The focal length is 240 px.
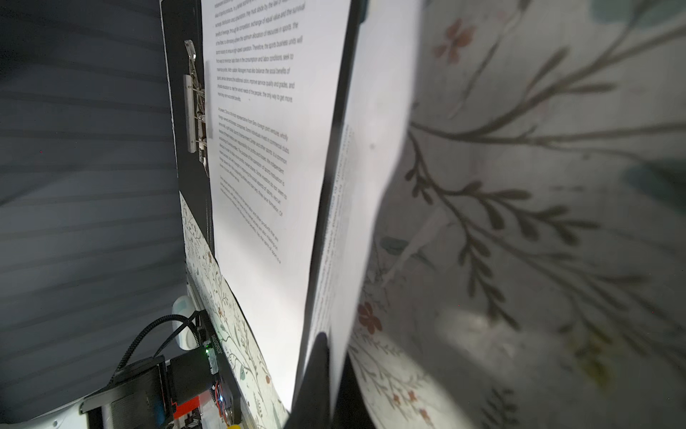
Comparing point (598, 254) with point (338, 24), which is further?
point (338, 24)

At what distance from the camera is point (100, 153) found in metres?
0.479

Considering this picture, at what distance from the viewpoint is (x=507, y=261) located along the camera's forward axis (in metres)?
0.065

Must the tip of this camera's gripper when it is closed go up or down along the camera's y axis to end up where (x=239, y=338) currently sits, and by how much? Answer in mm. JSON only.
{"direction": "down", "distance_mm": 94}

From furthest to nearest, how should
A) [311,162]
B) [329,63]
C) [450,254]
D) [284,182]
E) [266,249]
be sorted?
[266,249]
[284,182]
[311,162]
[329,63]
[450,254]

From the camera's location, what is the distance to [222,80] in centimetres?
21.1

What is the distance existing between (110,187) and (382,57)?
2.082ft

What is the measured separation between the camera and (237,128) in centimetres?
19.7

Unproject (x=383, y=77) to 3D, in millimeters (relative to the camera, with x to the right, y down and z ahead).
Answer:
(18, -43, 84)

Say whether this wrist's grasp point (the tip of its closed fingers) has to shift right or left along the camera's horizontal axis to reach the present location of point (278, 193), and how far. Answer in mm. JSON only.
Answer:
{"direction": "left", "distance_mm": 32}

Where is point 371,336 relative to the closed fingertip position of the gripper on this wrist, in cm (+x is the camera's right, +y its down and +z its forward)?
(2.0, 0.4, 1.6)

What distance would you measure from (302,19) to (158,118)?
21.87 inches

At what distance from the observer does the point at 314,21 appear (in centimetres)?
10.6

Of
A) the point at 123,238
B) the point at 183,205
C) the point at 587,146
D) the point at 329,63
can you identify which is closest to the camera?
the point at 587,146

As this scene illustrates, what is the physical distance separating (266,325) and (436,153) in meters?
0.190

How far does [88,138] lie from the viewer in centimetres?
46.3

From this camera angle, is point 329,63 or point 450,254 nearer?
point 450,254

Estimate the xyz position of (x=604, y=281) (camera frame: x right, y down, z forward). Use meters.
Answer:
(0.059, 0.015, 0.052)

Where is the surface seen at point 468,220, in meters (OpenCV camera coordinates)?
(0.041, 0.003, 0.072)

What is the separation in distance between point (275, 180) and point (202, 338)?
16.47 inches

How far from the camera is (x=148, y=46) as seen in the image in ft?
1.590

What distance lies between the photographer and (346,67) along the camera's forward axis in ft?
0.309

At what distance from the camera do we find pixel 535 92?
0.056m

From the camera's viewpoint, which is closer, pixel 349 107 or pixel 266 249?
pixel 349 107

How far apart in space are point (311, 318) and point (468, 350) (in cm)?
9.0

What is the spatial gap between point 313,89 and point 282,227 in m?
0.081

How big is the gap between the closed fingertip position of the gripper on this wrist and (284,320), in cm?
8.8
